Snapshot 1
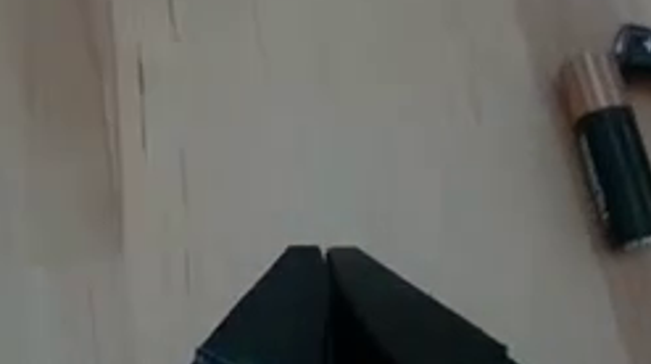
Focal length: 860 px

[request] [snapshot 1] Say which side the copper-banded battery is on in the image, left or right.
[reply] Right.
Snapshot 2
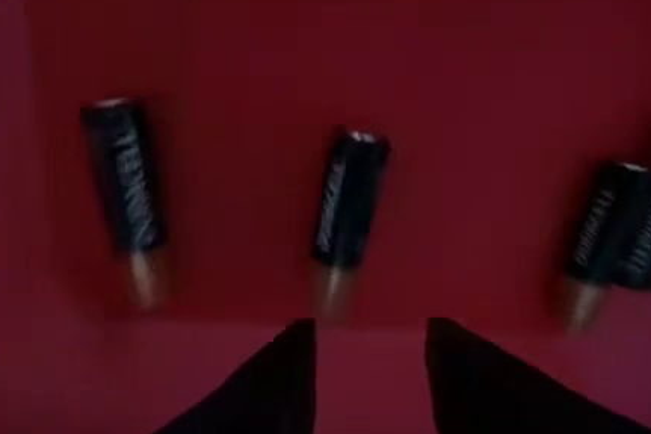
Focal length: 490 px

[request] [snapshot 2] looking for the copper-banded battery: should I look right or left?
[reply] Left.
